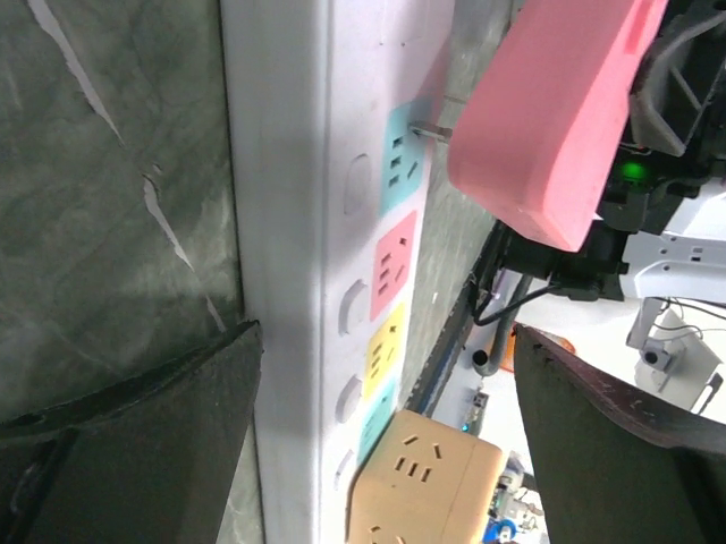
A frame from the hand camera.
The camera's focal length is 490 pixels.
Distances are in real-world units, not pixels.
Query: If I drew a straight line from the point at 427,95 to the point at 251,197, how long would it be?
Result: 6.9 cm.
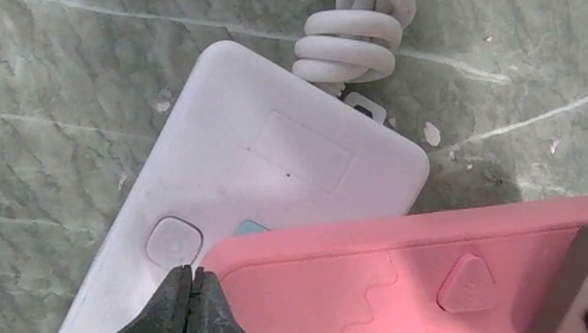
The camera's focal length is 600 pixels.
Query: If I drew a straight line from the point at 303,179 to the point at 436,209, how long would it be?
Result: 6.6 cm.
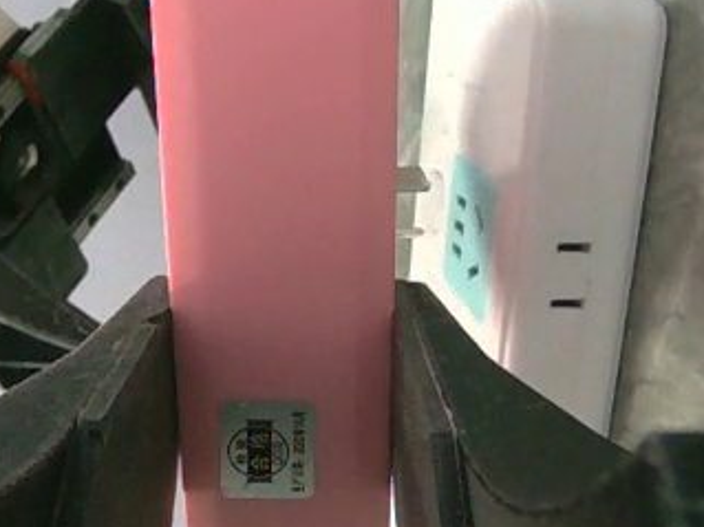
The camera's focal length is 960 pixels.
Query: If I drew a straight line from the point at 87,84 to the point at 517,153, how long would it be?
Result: 19.6 cm.
